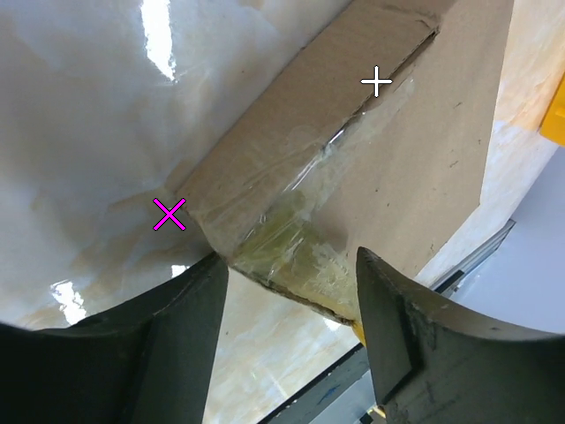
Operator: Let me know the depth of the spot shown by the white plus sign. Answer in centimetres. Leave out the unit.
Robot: 10.0
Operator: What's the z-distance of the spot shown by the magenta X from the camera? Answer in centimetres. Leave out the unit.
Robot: 11.9
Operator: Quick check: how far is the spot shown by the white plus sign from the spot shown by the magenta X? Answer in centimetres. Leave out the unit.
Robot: 7.9
